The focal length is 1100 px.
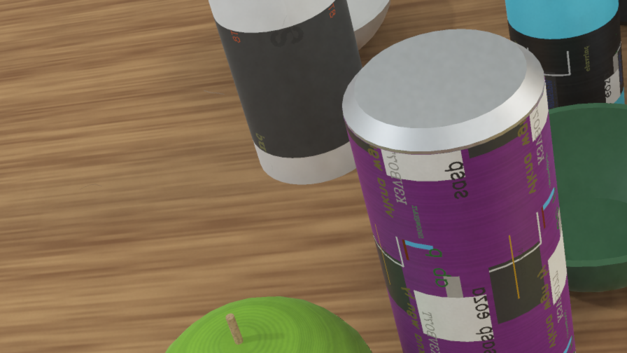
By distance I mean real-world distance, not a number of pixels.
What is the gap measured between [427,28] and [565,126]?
15.0 cm

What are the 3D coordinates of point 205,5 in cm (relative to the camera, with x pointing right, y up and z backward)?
(-6.3, 9.9, -63.9)

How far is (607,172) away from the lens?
1.410 ft

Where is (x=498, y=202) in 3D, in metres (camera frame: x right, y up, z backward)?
(0.047, -0.007, -0.279)

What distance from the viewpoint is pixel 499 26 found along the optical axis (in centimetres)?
55.1

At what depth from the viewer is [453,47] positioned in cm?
29.4

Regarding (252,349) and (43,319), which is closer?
(252,349)

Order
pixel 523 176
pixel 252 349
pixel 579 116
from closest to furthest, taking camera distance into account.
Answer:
pixel 523 176
pixel 252 349
pixel 579 116

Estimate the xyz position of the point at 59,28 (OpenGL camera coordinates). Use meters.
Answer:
(-0.152, 0.089, -0.658)

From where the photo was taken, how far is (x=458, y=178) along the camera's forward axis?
27.2 centimetres

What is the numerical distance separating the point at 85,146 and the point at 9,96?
8.4 centimetres

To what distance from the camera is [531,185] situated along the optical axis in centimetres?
28.3

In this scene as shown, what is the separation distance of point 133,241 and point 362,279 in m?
0.11

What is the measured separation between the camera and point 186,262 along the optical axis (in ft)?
1.51

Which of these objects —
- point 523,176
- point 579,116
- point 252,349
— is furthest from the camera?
point 579,116

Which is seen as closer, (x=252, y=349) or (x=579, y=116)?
(x=252, y=349)

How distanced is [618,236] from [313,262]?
0.12 m

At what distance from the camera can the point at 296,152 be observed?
1.554ft

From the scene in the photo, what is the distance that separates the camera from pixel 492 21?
1.824 feet

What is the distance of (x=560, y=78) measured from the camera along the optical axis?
0.44 metres

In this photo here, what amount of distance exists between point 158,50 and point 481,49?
34.7 cm

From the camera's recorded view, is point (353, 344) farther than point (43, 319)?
No

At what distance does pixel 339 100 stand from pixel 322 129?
0.048 feet
